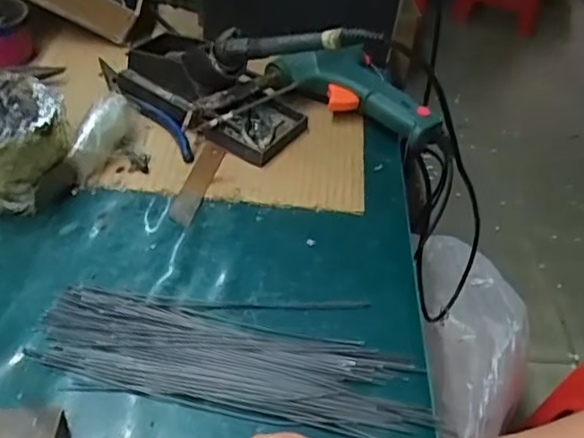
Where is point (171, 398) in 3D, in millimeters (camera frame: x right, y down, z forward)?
(-65, 98, 342)

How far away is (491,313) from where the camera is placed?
728 millimetres

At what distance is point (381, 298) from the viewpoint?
0.40m

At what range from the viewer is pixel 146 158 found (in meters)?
0.49

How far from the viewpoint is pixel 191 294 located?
1.308 ft

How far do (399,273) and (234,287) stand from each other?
0.11 metres

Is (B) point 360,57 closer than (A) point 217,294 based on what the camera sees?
No

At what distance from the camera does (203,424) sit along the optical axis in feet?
1.10

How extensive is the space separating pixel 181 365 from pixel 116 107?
22.9cm

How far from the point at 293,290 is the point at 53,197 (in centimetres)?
19.1

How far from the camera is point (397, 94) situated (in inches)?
20.93

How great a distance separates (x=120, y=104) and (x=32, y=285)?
166 millimetres

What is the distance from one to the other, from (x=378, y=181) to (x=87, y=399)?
0.872 feet

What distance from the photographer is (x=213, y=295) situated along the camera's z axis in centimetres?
39.8

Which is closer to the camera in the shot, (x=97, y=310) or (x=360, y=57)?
(x=97, y=310)

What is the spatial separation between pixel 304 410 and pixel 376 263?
0.12 metres

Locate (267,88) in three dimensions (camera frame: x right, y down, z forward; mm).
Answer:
(-22, -120, 561)

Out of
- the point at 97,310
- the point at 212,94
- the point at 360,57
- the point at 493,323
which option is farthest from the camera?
the point at 493,323

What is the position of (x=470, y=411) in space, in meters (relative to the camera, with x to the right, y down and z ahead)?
(0.204, 0.219, 0.690)

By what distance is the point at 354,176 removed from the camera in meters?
0.49

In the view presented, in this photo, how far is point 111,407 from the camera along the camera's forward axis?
0.34 m

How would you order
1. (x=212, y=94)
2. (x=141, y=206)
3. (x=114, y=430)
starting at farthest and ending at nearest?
(x=212, y=94), (x=141, y=206), (x=114, y=430)

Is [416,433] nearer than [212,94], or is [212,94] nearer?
[416,433]
